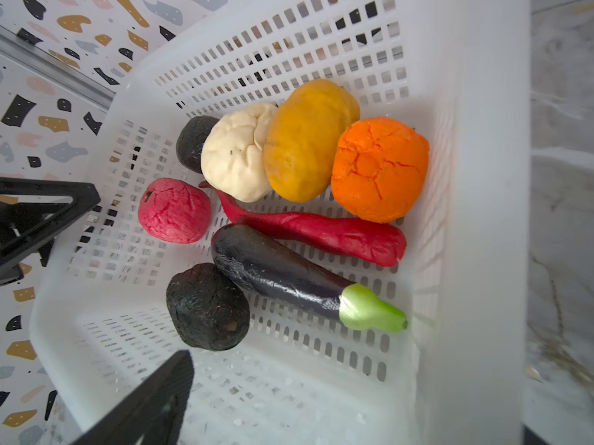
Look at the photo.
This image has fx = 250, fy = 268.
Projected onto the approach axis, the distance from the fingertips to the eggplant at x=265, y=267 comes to 8 centimetres.
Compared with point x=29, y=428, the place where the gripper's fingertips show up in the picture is higher.
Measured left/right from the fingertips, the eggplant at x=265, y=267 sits 3 centimetres left.
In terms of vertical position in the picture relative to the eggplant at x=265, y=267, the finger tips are further down.
